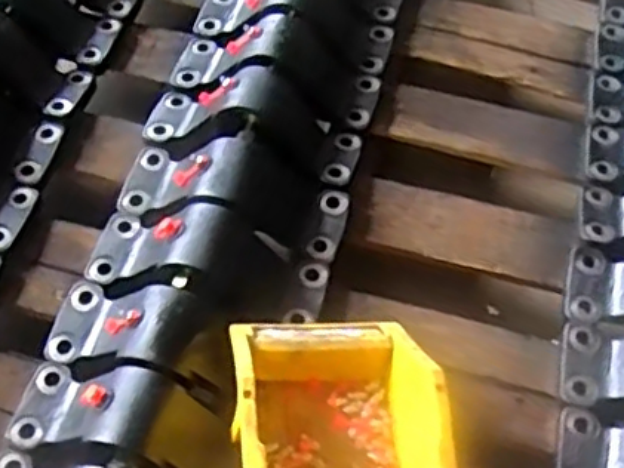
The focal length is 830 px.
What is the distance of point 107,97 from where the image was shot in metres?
1.08

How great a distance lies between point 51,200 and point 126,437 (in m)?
0.32

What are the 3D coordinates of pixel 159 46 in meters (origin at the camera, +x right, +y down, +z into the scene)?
(-0.184, -0.227, 1.001)

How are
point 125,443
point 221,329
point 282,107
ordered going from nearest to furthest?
1. point 125,443
2. point 221,329
3. point 282,107

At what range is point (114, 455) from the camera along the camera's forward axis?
2.118ft

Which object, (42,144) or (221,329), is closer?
(221,329)

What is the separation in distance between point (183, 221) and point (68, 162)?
0.21m

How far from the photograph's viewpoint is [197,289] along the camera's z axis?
0.71m

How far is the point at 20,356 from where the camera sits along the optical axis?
778 millimetres

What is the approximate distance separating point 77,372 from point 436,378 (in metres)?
0.32

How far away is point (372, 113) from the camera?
921 millimetres

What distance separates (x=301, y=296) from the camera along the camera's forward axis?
777mm

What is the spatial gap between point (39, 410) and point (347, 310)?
0.955 feet

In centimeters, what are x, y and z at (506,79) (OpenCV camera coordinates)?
(22.2, -17.8, 96.9)

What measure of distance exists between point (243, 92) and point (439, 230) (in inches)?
9.47

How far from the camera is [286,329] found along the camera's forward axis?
0.72 meters

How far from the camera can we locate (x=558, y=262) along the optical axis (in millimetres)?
829

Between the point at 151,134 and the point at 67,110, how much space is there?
0.11 meters

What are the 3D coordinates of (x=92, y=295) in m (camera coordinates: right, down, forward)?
(-0.205, 0.058, 0.772)

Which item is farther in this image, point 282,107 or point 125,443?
point 282,107

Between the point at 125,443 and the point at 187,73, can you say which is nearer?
the point at 125,443

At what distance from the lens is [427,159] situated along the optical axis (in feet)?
3.58

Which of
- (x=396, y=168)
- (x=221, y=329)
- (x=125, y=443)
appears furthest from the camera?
(x=396, y=168)
